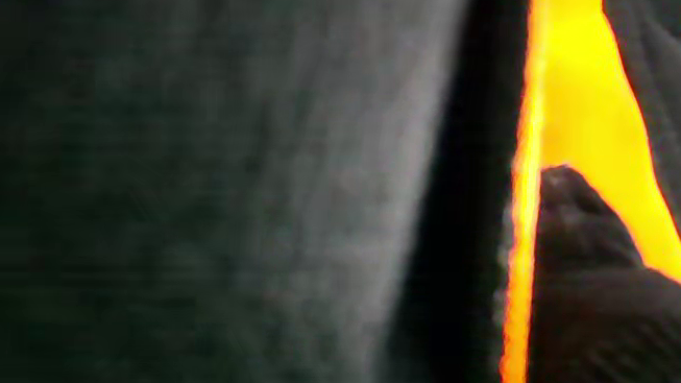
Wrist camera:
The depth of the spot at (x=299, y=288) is 2 in.
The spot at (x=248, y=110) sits 2 in from the camera.
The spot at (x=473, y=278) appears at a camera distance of 2 in.
